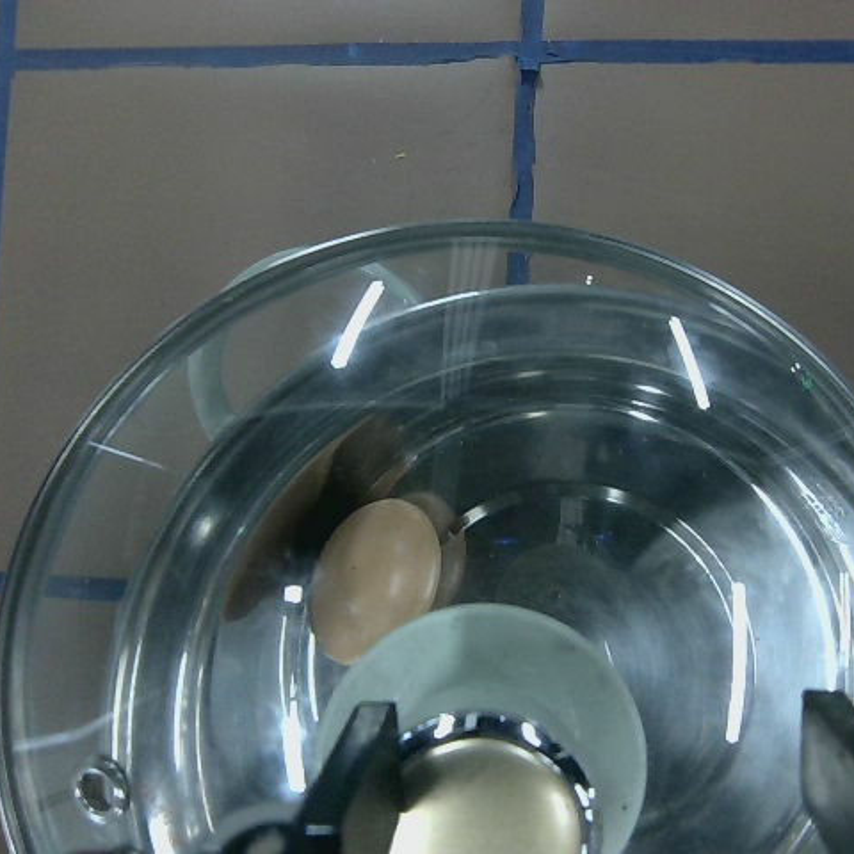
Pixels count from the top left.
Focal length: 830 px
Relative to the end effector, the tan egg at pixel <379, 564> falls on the left.
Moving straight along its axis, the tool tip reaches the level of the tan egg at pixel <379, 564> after 116mm.
